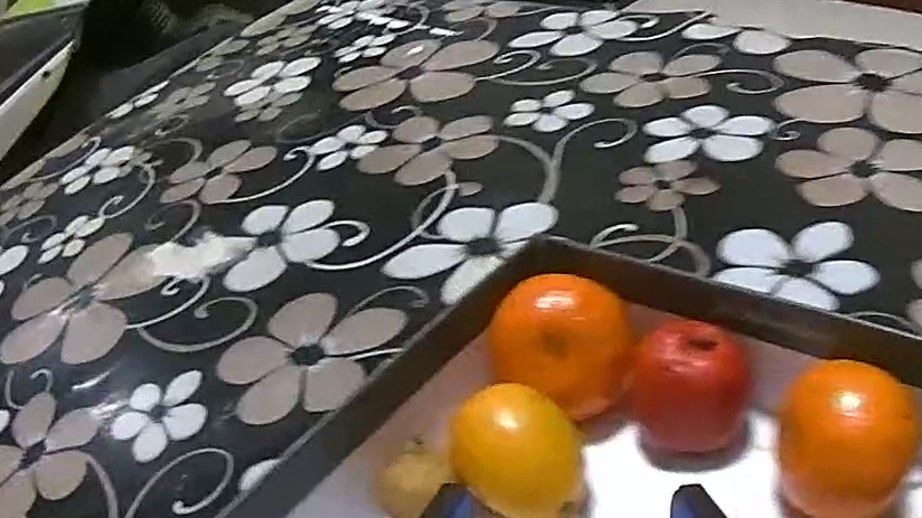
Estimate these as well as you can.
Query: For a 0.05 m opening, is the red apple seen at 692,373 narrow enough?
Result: yes
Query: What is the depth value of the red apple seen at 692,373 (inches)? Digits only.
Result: 8.3
